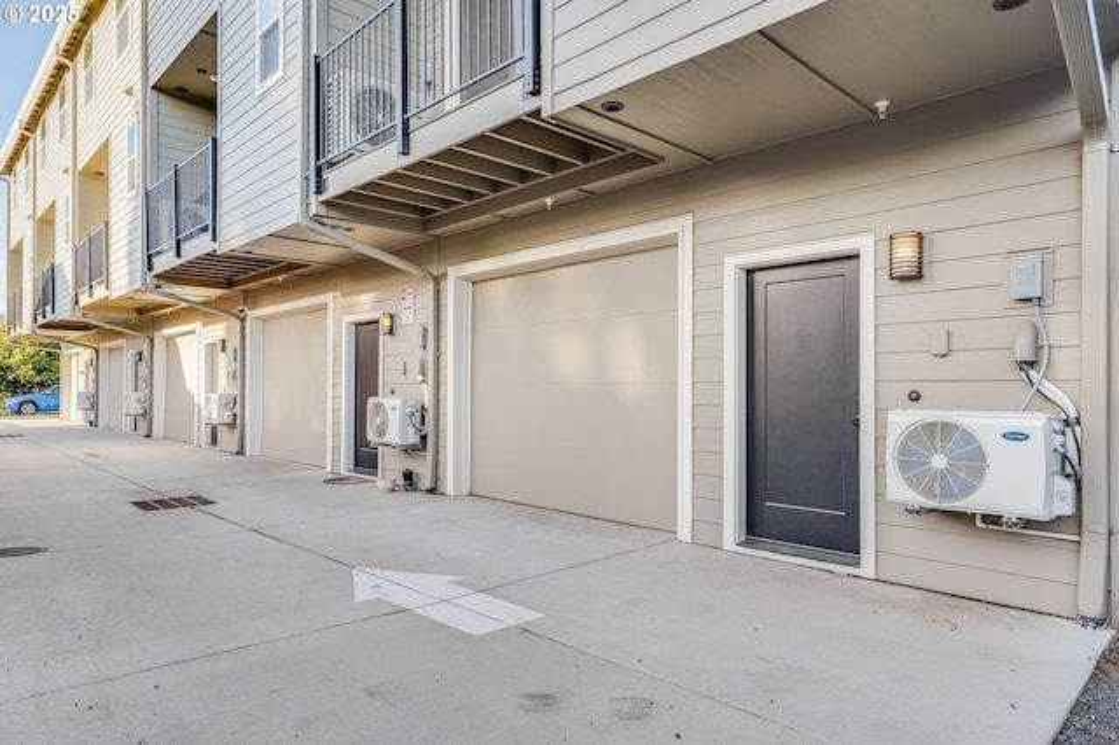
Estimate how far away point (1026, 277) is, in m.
3.40
